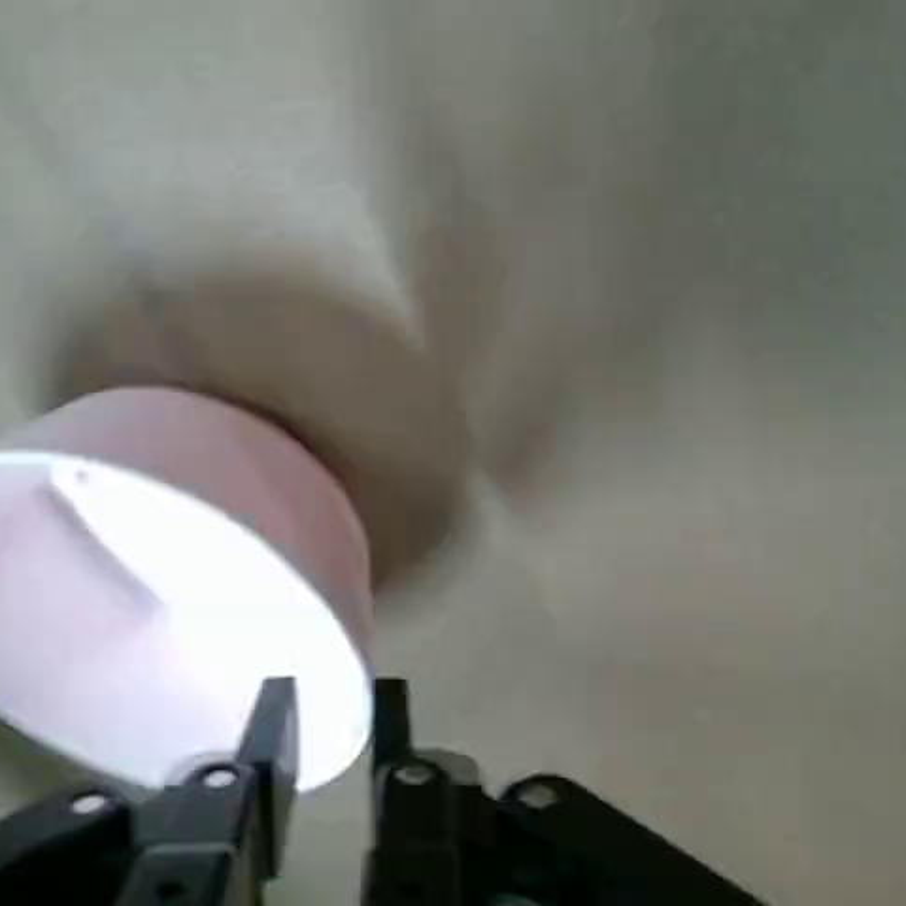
The lateral move that lines the hand up with the small shallow pale pink bowl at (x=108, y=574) is 7.3 cm to the left.
To point straight at the small shallow pale pink bowl, the robot's hand shifts in its camera picture up.
In this image, the depth of the small shallow pale pink bowl is roughly 22.0 cm.
